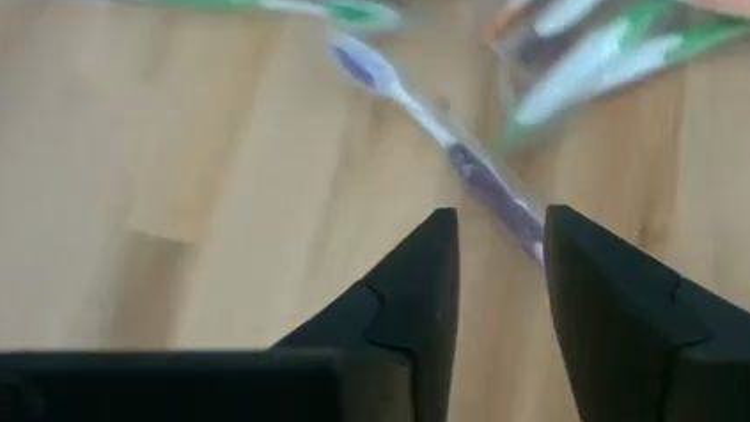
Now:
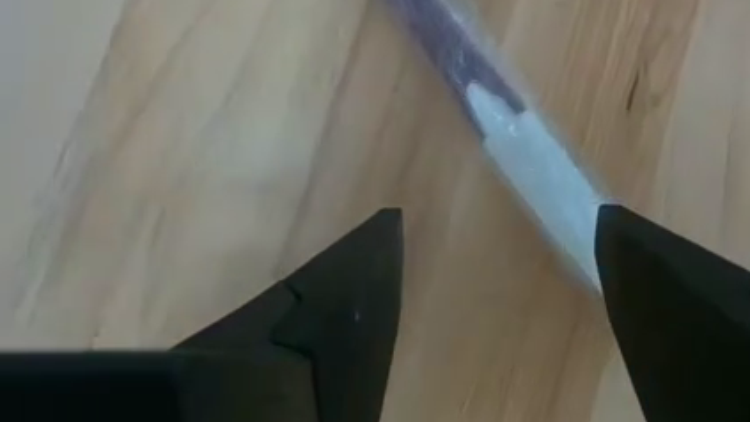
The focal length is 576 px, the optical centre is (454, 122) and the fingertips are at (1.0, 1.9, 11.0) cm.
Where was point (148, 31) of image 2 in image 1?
[334, 235]
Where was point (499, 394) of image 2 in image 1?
out of view
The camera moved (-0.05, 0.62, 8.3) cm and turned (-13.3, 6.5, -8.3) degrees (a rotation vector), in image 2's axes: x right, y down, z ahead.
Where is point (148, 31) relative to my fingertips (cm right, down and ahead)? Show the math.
In image 1: (334, 235)
Lens distortion: small
With the camera's turn undone = (334, 235) rotated by (13.3, -6.5, 8.3) degrees = (260, 78)
Disparity in x = 260 - 148 = 112 px
Pixels from centre = 260 - 454 = -194 px
Depth = (focal length · move right - pixels from centre · move ahead) / disparity = (576 · (-0.05) - (-194) · 8.3) / 112 = (-28.8 - (-1610.2)) / 112 = 1581.4 / 112 = 14.1 cm
Right of the camera = (x - centre x) · depth / focal length = (148 - 454) · 14.1 / 576 = -7.5 cm
Down from the camera = (y - centre y) · depth / focal length = (31 - 122) · 14.1 / 576 = -2.2 cm
Offset = (right, down, depth) - fingertips = (-7.5, -2.2, 14.1) - (1.0, 1.9, 11.0) = (-8.5, -4.1, 3.1) cm
Between the fingers? no
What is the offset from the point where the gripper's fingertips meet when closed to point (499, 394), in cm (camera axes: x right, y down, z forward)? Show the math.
In image 1: out of view, so can't triangulate
Depth ≈ 12.6 cm
Right of the camera = (x - centre x) · depth / focal length = (499 - 454) · 12.6 / 576 = 1.0 cm
Down from the camera = (y - centre y) · depth / focal length = (394 - 122) · 12.6 / 576 = 5.9 cm
Offset = (right, down, depth) - fingertips = (1.0, 5.9, 12.6) - (1.0, 1.9, 11.0) = (0.0, 4.0, 1.6) cm
Between the fingers? no
